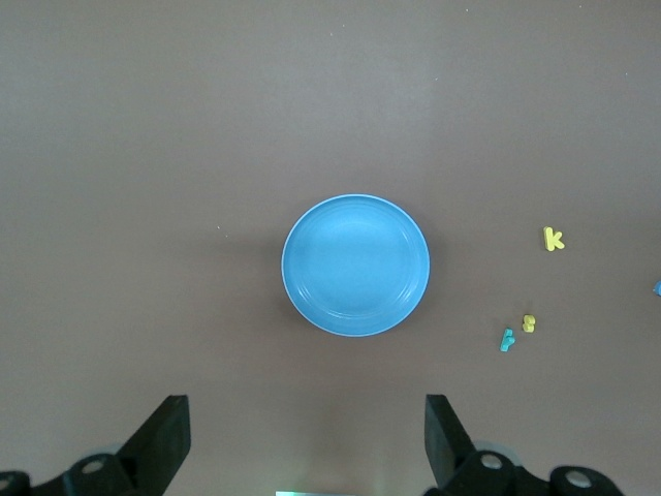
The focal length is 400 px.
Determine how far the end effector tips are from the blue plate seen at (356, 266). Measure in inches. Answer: About 15.5in.
